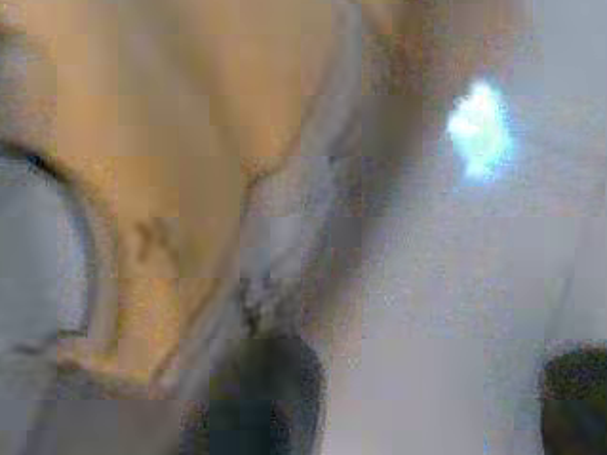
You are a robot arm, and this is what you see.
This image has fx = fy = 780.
Question: How far away from the viewer does the spot at pixel (587, 381) sit? No need to be exact.
Answer: Approximately 88 millimetres.

Question: Relative to the camera, is the spot at pixel (427, 271) farther off than the spot at pixel (273, 162)?
Answer: Yes

Question: Tell me the distance from the viewpoint to the spot at pixel (160, 67). No need to be exact.
Answer: About 300 millimetres.

Question: Depth to the spot at pixel (379, 261), please. No need to be exact.
Answer: I'd estimate 648 millimetres.

